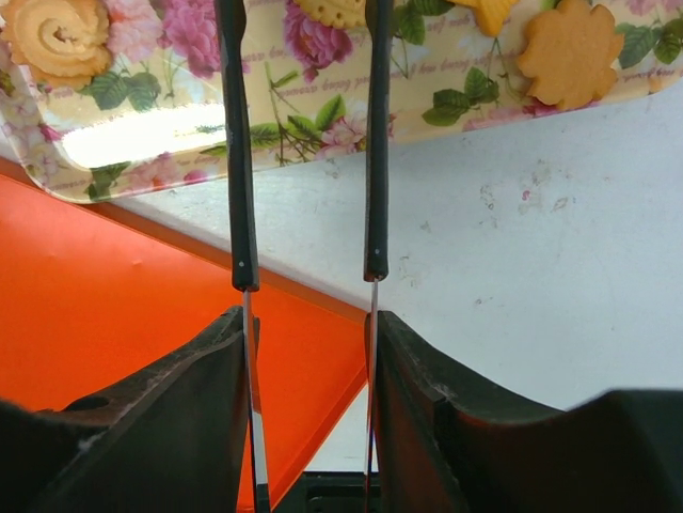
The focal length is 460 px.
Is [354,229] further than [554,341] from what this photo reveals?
No

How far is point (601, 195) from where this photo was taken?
0.245 metres

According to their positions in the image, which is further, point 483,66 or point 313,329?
point 313,329

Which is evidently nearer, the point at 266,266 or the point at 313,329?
the point at 266,266

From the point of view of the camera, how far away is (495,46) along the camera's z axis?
0.666 feet

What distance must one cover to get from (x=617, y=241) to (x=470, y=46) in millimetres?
139

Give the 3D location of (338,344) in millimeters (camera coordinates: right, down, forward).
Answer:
(-2, 52, 275)

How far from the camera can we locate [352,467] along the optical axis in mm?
333

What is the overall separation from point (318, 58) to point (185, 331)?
165 mm

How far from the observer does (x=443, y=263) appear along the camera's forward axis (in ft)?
0.844

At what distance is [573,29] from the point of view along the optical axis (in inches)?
7.54

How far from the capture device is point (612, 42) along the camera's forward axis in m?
0.194

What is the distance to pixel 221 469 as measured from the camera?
9.7 centimetres

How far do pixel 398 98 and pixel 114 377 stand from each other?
0.746ft

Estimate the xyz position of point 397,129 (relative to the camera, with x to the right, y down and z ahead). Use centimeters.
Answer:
(2.5, -5.7, 21.0)

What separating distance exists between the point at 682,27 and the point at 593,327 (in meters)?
0.165

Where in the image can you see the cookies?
[62,32]

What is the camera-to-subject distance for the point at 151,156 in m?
0.212

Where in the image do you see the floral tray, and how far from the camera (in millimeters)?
[190,145], 212 millimeters
